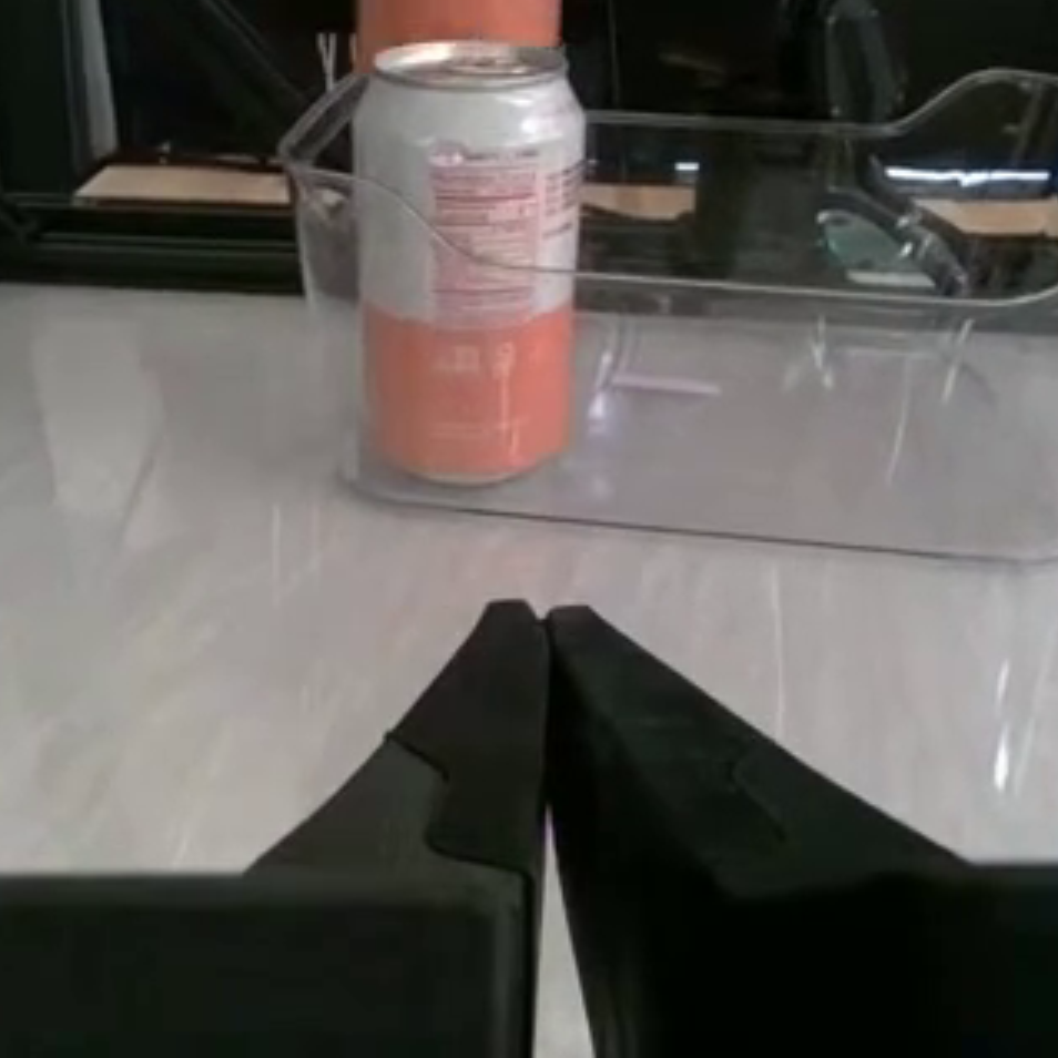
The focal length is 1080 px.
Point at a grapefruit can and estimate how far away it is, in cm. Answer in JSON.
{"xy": [470, 114], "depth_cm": 27.0}
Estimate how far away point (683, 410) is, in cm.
30.1
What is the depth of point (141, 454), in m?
0.359
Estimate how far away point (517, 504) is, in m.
0.327
